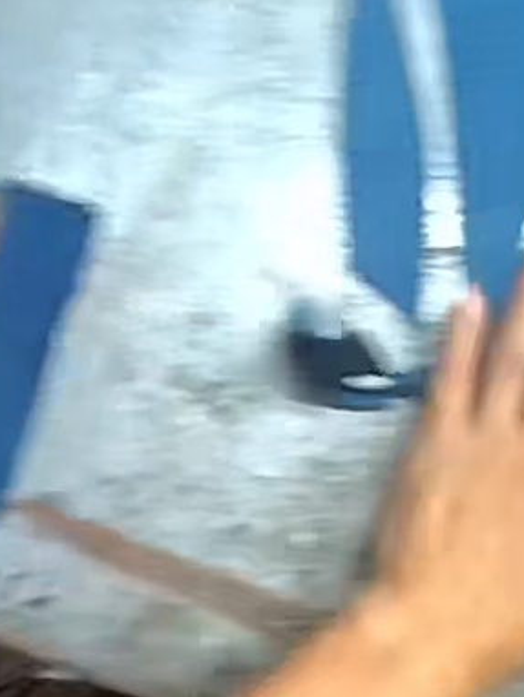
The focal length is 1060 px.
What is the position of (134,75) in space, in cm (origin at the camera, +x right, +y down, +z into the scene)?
(-5.1, -10.7, 45.0)

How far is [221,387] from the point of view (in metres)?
0.439

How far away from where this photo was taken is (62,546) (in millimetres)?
440

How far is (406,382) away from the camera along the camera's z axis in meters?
0.422

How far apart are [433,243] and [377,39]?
0.083 metres

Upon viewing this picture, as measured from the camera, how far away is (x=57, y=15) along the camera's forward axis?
0.451 metres

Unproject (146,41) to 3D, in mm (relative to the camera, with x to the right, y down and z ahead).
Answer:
(-45, -120, 450)

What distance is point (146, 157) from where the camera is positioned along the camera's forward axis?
17.58 inches

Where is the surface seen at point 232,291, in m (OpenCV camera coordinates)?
(-0.012, -0.022, 0.440)

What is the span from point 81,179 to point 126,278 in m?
0.043

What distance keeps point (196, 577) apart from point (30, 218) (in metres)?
0.160

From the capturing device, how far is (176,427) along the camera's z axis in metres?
0.440

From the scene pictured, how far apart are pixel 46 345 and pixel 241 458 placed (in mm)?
92

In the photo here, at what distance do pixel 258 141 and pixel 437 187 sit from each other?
0.242 feet

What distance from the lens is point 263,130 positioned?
443mm

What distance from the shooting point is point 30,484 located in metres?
0.443

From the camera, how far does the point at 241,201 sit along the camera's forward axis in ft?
1.449

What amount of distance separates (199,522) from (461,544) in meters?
0.113
